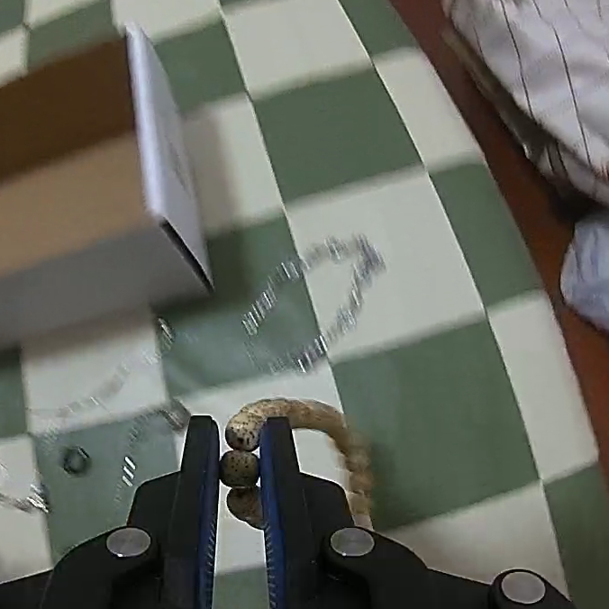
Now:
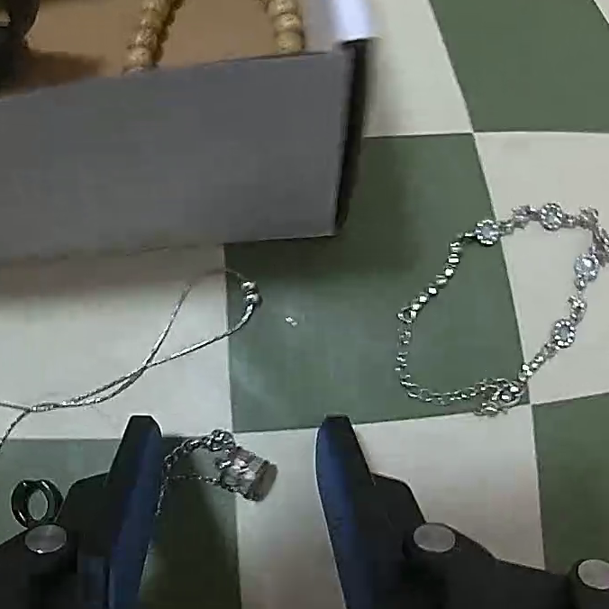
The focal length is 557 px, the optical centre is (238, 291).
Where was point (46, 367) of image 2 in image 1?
[70, 389]
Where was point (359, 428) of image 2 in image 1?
[232, 389]
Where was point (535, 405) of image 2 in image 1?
[333, 361]
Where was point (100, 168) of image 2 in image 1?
[75, 285]
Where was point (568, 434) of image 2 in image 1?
[358, 374]
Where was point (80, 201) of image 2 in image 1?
[70, 300]
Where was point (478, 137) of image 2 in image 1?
[288, 211]
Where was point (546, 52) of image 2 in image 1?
[337, 135]
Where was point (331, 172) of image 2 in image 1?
[183, 263]
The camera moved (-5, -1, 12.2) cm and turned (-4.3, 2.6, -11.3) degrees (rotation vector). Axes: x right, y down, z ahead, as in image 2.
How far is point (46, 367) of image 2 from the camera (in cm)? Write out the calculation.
In image 1: (70, 389)
Lens distortion: too large to triangulate
Estimated depth: about 14.3 cm
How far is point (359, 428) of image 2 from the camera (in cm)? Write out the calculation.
In image 1: (232, 389)
Lens distortion: small
With the camera's turn undone = (232, 389) rotated by (4.3, -2.6, 11.3) degrees = (192, 341)
Disparity in x = 192 - 359 = -167 px
Pixels from centre = 192 - 238 = -46 px
Depth = (focal length * move right - pixels from centre * move ahead) / disparity = (557 * (-5) - (-46) * 12.2) / (-167) = (-2785 - (-561.2)) / (-167) = -2223.8 / (-167) = 13.3 cm
